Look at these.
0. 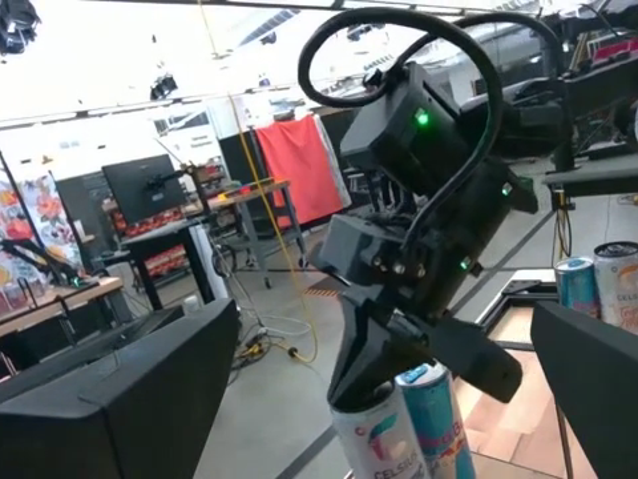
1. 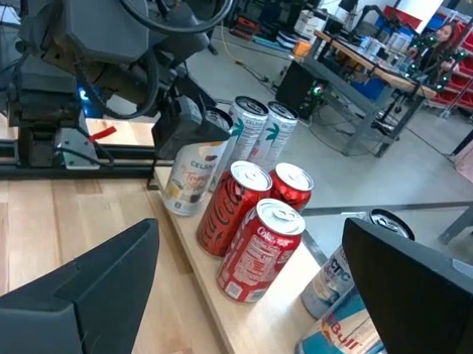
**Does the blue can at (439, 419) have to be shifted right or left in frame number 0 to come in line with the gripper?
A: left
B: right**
A

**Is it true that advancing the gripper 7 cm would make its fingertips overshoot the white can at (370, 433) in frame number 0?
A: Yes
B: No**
B

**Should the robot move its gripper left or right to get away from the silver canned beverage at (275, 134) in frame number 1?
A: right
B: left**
B

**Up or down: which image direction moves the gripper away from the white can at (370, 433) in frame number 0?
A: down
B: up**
B

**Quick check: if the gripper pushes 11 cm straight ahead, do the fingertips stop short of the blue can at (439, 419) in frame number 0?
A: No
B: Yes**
B

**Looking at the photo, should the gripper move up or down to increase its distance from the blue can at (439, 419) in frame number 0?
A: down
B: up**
B

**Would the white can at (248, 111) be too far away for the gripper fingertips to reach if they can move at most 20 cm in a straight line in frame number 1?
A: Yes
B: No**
A

